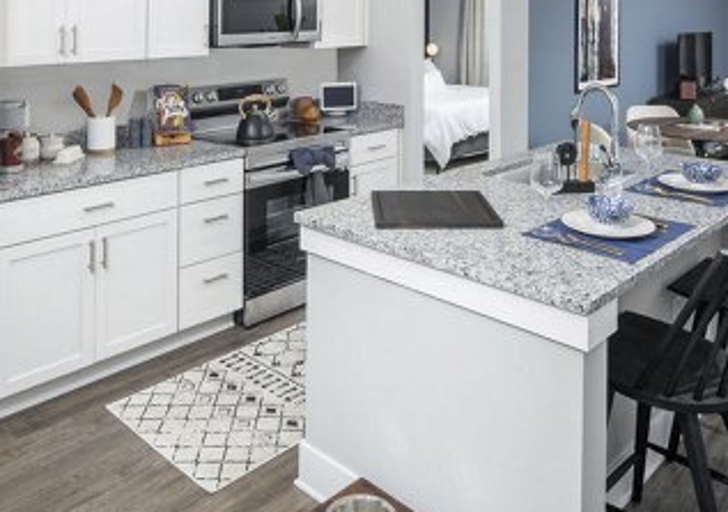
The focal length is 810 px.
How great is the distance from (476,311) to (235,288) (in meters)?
2.24

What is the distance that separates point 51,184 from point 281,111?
5.80 feet

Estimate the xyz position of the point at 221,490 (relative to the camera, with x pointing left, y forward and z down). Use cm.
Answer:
(45, 275, 75)

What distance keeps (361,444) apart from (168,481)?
76cm

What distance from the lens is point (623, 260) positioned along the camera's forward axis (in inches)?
77.4

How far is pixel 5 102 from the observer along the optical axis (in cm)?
350

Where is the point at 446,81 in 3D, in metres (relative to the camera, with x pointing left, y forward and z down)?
(-1.03, 9.84, -2.16)

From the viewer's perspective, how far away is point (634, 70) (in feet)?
23.2

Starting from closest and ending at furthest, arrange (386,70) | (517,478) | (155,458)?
(517,478) → (155,458) → (386,70)

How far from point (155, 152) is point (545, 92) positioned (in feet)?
10.1

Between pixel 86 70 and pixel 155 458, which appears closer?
pixel 155 458

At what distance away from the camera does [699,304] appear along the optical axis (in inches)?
76.5

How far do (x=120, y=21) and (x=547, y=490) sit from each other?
287cm

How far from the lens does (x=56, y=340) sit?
3.36 meters

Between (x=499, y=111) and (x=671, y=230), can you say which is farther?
(x=499, y=111)

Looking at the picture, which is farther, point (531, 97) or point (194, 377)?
point (531, 97)

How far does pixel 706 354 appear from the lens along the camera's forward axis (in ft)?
6.81

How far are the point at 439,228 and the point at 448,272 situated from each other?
0.95 ft

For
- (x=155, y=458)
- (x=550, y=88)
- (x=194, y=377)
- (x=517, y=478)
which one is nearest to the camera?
(x=517, y=478)

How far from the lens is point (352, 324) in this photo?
7.84 feet

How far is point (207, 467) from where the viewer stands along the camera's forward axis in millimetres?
2897

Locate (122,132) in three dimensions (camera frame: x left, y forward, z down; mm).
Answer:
(1160, 4060, -611)

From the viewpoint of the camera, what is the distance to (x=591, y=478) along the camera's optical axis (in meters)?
1.86
